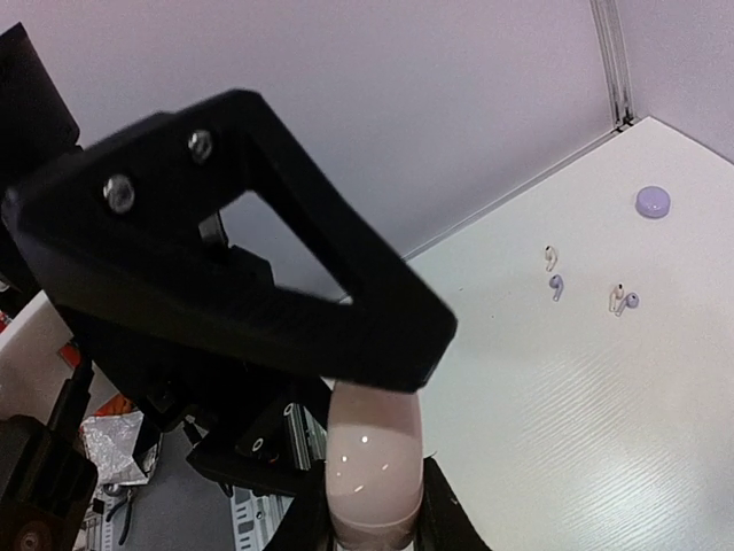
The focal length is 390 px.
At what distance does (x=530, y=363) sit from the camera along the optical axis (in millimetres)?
399

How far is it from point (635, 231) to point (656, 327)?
143mm

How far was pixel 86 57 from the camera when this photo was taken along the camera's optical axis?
34.2cm

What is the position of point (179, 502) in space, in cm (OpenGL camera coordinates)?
(-29.8, -35.8, -49.6)

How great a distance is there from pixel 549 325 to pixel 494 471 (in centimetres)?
17.5

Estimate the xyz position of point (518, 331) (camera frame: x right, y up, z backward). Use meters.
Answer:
(0.175, -0.066, -0.431)

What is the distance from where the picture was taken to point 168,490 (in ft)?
1.709

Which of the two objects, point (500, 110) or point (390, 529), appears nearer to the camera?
point (390, 529)

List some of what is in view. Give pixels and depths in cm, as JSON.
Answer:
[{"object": "case", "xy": [373, 454], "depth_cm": 6.6}, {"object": "lavender puck", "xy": [653, 203], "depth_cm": 41.1}]

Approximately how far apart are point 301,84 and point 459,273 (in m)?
0.328

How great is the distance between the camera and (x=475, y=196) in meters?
0.631

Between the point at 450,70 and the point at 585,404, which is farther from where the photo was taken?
the point at 450,70

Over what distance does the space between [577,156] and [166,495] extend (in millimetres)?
885

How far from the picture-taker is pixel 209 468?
118mm

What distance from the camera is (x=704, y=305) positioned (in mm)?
319

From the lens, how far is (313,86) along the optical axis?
0.458 meters

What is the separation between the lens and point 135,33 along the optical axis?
348 mm
